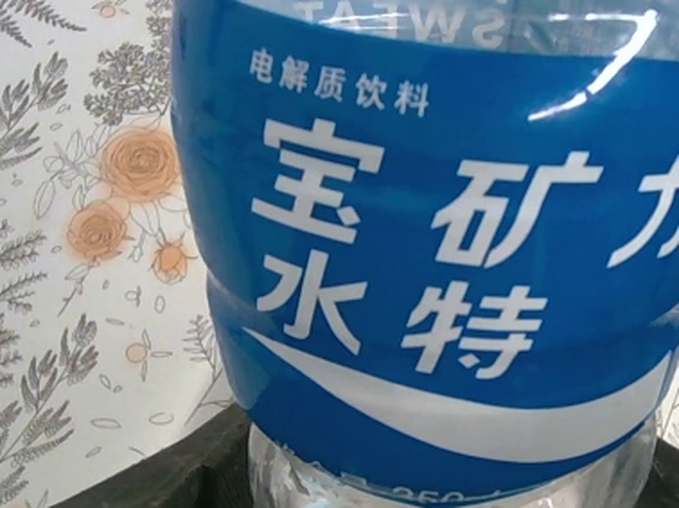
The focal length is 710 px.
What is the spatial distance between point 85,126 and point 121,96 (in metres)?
0.03

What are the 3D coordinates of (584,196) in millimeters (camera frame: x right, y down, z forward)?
(21, -5, 59)

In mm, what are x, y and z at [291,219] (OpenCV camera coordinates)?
(-4, -3, 65)

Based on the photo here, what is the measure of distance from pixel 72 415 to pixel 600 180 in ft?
1.06

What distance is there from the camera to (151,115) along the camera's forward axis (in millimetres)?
386

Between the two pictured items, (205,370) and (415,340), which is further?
(205,370)

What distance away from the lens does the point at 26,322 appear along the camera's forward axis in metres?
0.35

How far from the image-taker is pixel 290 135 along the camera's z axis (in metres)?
0.06

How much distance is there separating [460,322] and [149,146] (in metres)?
0.34

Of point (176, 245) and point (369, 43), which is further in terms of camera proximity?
point (176, 245)

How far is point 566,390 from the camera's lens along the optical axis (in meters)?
0.07

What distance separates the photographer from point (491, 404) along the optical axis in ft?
0.23

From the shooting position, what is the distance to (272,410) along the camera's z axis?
0.08m

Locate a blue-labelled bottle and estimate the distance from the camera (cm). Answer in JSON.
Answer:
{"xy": [467, 243], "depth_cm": 6.0}

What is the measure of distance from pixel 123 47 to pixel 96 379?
178mm

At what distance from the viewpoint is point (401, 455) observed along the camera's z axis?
7.2 cm

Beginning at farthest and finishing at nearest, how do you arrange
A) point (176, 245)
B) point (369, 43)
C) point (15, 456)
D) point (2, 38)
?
point (2, 38), point (176, 245), point (15, 456), point (369, 43)

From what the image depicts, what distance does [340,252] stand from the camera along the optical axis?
0.06 metres
